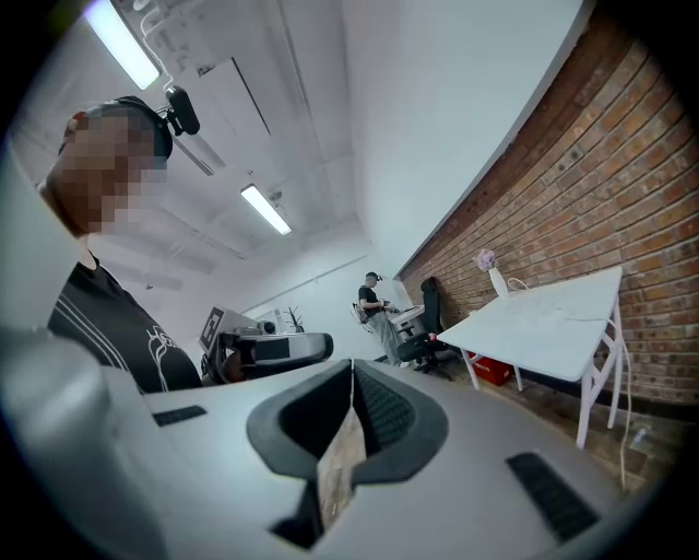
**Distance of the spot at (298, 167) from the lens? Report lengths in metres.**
2.02 m or so.

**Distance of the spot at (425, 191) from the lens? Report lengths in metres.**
1.13 m or so.

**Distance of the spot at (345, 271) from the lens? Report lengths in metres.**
3.48 m or so.

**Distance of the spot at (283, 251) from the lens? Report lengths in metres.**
3.65 m or so.

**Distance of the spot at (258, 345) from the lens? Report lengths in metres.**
0.15 m or so.

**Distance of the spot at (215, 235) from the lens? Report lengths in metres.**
2.58 m or so.

